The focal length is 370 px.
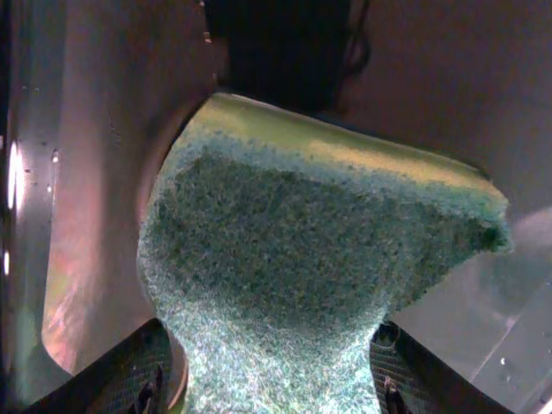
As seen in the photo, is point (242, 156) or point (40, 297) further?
point (40, 297)

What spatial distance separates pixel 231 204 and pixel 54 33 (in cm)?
5.5

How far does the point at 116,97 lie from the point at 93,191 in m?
0.03

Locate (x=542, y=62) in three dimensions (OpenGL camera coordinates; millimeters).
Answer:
(58, 32, -82)

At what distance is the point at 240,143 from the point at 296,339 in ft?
0.14

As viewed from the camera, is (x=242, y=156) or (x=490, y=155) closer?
(x=242, y=156)

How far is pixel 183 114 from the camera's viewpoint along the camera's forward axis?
0.09 meters

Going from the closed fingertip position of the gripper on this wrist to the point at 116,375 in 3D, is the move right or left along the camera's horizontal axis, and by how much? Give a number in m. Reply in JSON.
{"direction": "left", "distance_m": 0.025}

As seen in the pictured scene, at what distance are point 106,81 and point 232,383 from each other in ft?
0.25

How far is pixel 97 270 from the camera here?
0.10 m

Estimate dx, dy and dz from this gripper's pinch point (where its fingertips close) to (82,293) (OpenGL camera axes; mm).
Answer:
(-54, 8, -13)

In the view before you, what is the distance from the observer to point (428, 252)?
0.219 ft

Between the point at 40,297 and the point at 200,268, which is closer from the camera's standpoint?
the point at 200,268

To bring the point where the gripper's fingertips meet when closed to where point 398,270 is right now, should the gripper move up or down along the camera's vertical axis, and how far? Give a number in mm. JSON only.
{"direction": "up", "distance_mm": 22}

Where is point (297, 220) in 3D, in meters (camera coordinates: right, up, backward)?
(0.004, -0.002, -0.064)

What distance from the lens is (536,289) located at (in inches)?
4.29

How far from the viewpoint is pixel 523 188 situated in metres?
0.10

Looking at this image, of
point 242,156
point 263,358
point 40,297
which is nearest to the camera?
point 242,156

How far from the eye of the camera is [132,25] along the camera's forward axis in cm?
7.8

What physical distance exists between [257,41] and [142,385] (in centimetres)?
7.6

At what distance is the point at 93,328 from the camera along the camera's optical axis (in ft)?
0.37

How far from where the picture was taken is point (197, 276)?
0.237 ft

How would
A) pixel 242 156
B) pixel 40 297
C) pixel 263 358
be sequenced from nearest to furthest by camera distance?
pixel 242 156, pixel 263 358, pixel 40 297

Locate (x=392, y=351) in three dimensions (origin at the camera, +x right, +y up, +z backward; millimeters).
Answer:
(25, -31, -79)

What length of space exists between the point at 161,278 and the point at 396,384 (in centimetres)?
5.3

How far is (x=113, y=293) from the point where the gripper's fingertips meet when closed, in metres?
0.05

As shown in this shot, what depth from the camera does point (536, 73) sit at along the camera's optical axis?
83 mm
